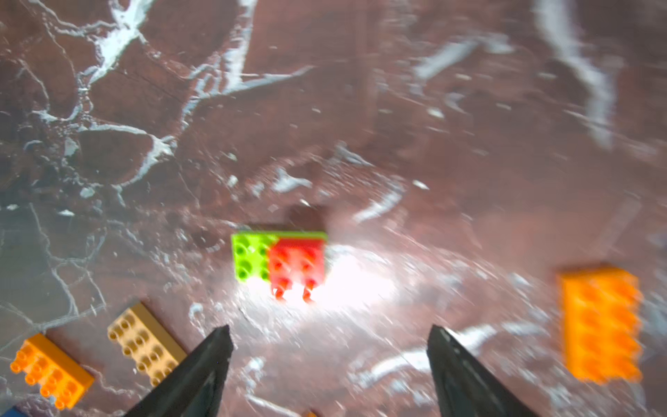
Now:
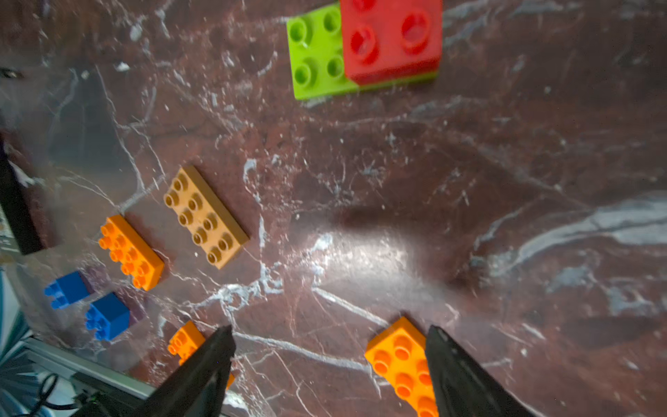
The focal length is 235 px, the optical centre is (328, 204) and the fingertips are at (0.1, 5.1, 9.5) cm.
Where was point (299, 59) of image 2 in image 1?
[239, 260]
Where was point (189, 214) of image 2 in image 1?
[134, 346]
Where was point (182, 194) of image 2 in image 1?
[129, 331]
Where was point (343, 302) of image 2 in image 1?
[270, 404]
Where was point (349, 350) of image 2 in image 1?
out of view
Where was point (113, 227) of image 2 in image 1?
[32, 349]
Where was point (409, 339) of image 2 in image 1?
out of view
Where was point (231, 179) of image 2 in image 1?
[177, 314]
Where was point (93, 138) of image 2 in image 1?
[14, 262]
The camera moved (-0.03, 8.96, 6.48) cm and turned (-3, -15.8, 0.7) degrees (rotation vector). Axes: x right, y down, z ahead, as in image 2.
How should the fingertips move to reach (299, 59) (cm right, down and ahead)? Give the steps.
Same point in image 1: (239, 260)
Lens distortion: small, but non-square pixels can throw off triangulation
Depth: about 10.9 cm
Right of the camera: about -1.3 cm
Down from the camera: about -6.3 cm
From the fingertips = (right, down, depth) - fingertips = (-1.3, -6.3, 10.9) - (0.1, 5.1, 9.5) = (-1.4, -11.4, 1.4) cm
Between the fingers? no
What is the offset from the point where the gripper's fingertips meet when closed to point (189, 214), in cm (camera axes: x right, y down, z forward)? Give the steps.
Same point in image 1: (134, 346)
Lens distortion: small, but non-square pixels can throw off triangulation
Depth: about 16.4 cm
Right of the camera = (x - centre x) * depth / focal length = (189 - 328) * 16.4 / 235 = -9.7 cm
Down from the camera = (y - centre y) * depth / focal length = (214 - 204) * 16.4 / 235 = 0.7 cm
From the fingertips = (right, down, depth) - fingertips = (-9.7, 0.7, 16.4) - (0.1, 5.1, 9.5) = (-9.8, -4.4, 6.9) cm
Between the fingers? no
